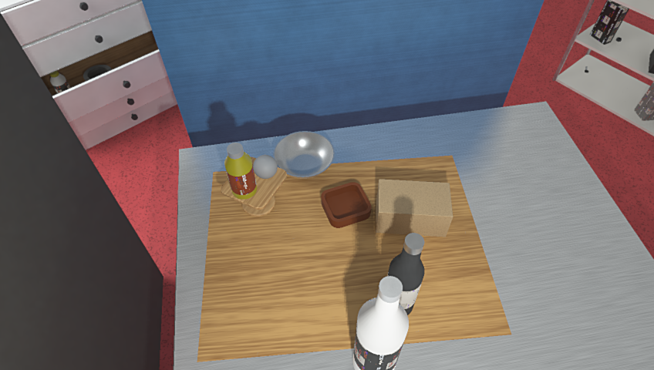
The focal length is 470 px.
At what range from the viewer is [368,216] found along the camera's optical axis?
101.9 centimetres

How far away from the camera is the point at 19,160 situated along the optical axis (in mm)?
828

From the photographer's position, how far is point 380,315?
64.2 cm

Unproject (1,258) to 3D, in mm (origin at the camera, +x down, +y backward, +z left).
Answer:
(116, -735, 512)

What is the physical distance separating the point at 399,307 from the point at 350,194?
434mm

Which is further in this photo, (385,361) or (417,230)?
(417,230)

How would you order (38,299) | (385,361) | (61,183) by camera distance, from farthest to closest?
(61,183), (38,299), (385,361)

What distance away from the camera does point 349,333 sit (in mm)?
870

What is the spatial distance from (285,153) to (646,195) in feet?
5.065

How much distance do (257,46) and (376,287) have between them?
66.6 cm

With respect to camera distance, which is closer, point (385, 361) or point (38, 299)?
point (385, 361)

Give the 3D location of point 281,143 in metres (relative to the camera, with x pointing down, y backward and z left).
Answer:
(-0.098, -1.115, 0.109)

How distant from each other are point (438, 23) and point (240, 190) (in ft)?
2.280

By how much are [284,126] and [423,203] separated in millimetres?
603

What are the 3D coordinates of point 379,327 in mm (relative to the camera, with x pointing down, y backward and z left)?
(199, -653, -73)

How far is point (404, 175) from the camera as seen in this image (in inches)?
43.32

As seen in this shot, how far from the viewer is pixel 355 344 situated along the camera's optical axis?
75.0cm

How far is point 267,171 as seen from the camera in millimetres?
959

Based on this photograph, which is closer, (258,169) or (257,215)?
(258,169)

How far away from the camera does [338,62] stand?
126.1cm

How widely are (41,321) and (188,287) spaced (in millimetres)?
254

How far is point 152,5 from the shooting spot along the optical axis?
105.0 cm

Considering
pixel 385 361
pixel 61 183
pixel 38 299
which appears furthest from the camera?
pixel 61 183
